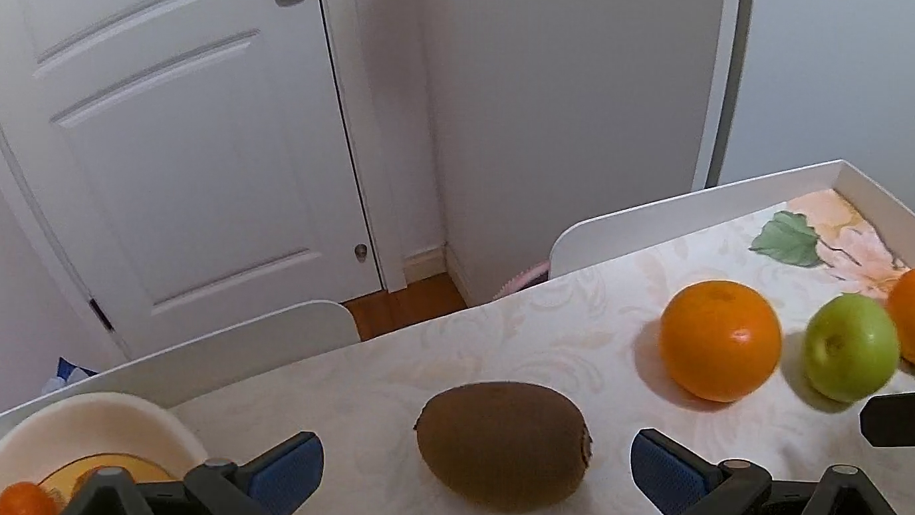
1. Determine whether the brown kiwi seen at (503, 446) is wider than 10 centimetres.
no
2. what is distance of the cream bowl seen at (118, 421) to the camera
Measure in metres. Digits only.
0.186
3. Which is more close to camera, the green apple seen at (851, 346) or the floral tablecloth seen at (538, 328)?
green apple
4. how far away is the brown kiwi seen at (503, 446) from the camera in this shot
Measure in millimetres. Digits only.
172
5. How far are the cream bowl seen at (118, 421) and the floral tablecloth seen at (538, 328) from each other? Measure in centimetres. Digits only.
21.3
